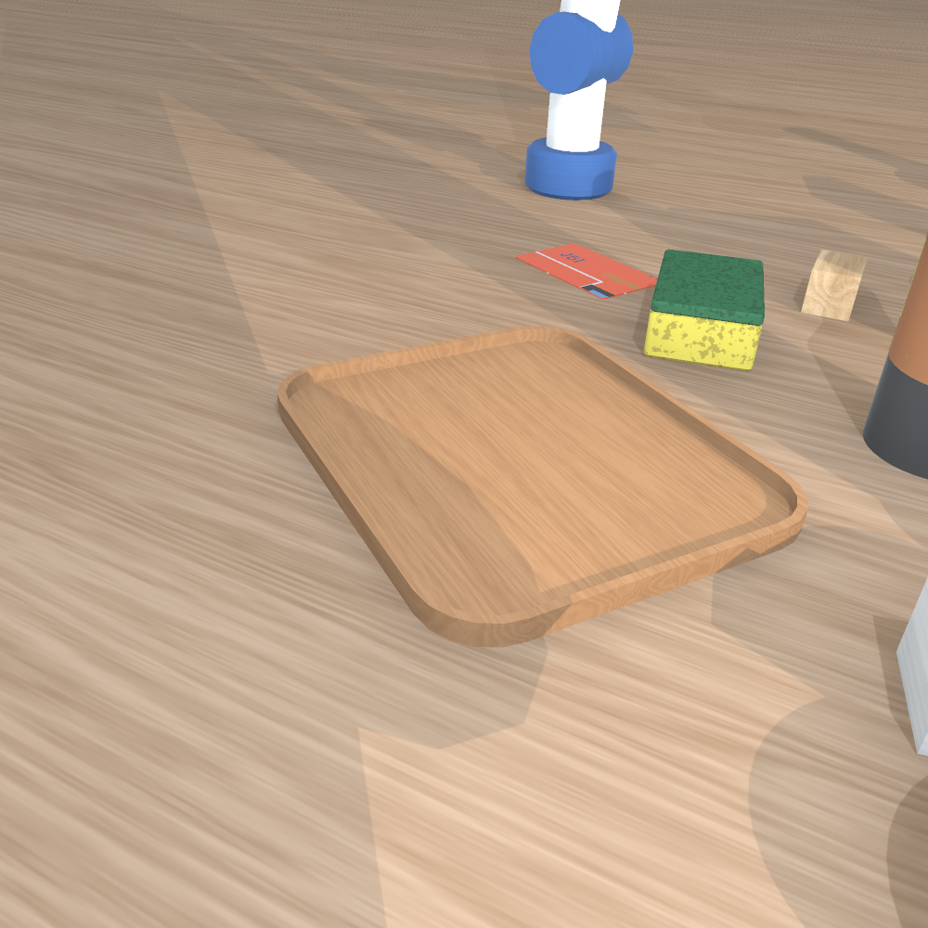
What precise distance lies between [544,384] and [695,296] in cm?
9.7

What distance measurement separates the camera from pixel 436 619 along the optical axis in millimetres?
274

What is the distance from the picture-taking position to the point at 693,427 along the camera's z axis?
38.4 cm

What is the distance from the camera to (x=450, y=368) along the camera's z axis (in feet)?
1.409

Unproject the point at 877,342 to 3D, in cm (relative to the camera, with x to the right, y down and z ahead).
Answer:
(23.0, -6.7, 48.2)

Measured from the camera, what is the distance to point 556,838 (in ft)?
0.714

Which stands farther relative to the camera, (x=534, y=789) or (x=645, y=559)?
(x=645, y=559)

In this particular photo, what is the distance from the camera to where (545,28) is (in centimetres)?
64.7

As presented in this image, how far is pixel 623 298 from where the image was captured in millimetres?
524

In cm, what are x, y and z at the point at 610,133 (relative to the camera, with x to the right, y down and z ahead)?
(15.4, -34.9, 91.5)

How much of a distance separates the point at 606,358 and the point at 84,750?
0.960 ft

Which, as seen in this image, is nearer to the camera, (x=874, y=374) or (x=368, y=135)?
(x=874, y=374)

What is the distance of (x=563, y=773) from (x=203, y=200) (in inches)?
22.09

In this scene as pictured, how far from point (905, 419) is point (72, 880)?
1.113 ft

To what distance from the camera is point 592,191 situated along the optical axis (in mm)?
694

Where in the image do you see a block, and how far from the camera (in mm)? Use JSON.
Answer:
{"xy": [833, 285], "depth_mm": 500}

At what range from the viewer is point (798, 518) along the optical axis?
32.0 cm

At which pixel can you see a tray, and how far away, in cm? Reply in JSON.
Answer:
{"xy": [531, 480], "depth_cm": 34.8}

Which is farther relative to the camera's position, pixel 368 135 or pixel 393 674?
pixel 368 135
